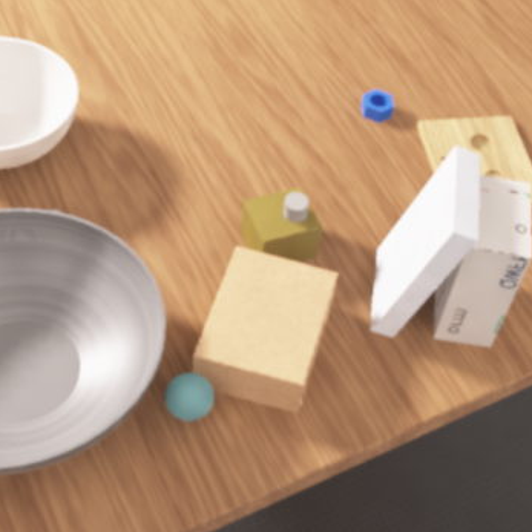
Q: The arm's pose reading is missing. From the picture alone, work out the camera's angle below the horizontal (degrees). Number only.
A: 52
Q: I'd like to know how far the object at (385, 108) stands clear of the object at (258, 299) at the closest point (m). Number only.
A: 0.26
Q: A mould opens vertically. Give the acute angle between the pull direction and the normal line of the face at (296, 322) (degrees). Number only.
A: 0
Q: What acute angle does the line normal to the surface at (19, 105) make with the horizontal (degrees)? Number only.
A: 48
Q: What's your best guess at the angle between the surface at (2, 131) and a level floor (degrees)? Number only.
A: 0
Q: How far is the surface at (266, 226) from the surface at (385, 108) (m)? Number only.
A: 0.25
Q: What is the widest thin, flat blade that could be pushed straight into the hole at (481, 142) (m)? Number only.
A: 0.03
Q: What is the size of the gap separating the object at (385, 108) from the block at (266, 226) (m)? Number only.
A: 0.17
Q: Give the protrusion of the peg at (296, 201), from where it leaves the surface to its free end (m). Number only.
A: 0.02
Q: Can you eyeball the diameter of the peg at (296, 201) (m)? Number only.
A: 0.02
